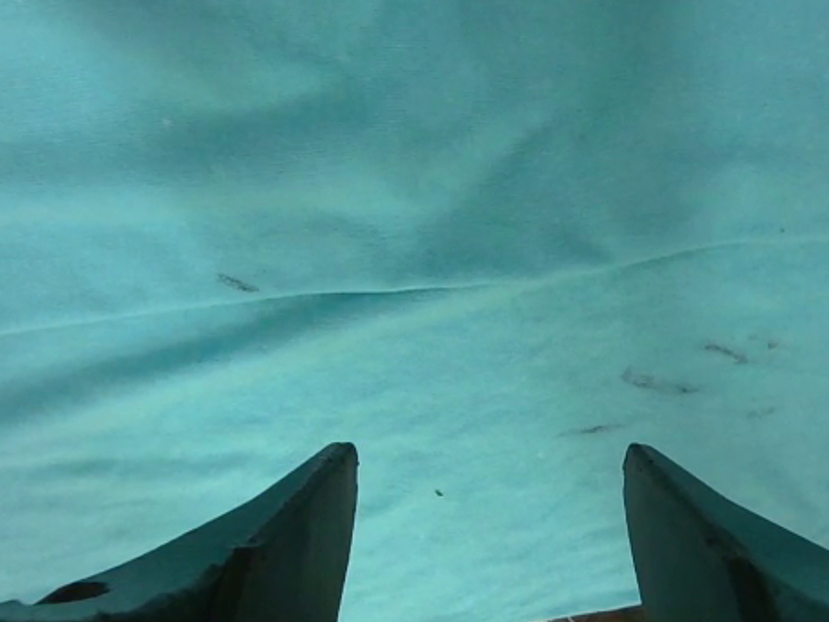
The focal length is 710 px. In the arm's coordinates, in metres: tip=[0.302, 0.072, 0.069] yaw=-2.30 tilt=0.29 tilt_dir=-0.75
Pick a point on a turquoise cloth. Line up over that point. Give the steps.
Turquoise cloth: at (486, 209)
Going straight down, the gripper lands at: (488, 321)
Gap right in the image ≈ 0.000 m
Gap up in the image ≈ 0.035 m
Image right, in the arm's axes = (cos(yaw), sin(yaw)) = (cos(-2.30), sin(-2.30)) = (-0.666, -0.746)
Image up, in the arm's axes = (-sin(yaw), cos(yaw)) = (0.746, -0.666)
Move = gap right · image right + gap up · image up = 0.000 · (-0.666, -0.746) + 0.035 · (0.746, -0.666) = (0.026, -0.023) m
Target = tip + move = (0.302, 0.072) + (0.026, -0.023) = (0.328, 0.049) m
Length of the move = √(0.026² + (-0.023)²) = 0.035 m
Lined up before moving (within 0.02 m)? 0.035 ≥ 0.02, so no
